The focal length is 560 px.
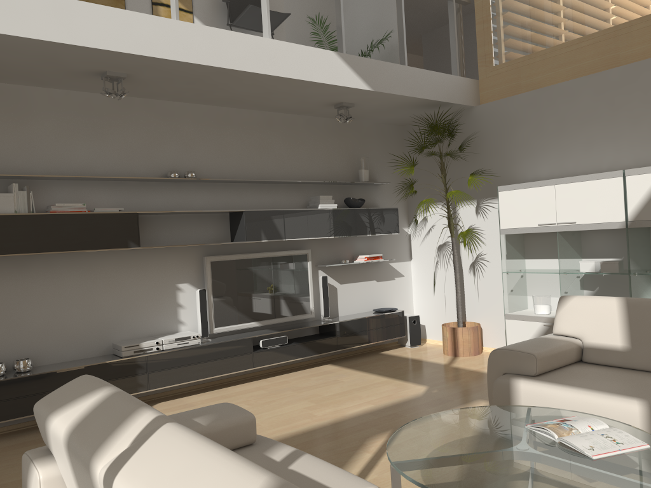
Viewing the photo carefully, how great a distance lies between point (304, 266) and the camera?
5.97 m

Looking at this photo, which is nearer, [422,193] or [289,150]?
[289,150]

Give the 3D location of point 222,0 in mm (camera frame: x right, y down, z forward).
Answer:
(-976, -2304, 5329)

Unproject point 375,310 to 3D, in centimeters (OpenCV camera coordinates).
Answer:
(59, 78, 662)

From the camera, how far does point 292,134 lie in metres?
6.05

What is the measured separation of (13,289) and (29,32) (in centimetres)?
198

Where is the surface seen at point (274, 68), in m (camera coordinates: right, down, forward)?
(-0.42, -1.44, 4.62)

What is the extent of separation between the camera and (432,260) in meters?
6.79

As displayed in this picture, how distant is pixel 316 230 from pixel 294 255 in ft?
1.18

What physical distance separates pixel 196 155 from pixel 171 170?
0.30m

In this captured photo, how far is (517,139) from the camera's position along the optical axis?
5796mm

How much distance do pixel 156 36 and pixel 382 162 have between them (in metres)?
3.42

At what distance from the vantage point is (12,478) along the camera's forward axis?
11.2 feet

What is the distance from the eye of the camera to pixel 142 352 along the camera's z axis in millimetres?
4729

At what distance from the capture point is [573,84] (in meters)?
5.30

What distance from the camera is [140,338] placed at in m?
4.95

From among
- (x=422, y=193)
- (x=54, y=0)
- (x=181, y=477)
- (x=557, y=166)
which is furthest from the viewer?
(x=422, y=193)

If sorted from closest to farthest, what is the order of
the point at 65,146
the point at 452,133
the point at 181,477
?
the point at 181,477, the point at 65,146, the point at 452,133

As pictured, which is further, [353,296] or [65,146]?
[353,296]

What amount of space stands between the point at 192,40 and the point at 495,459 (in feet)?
11.4

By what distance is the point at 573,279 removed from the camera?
520 centimetres

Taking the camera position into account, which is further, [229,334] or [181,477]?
[229,334]

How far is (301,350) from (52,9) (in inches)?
143
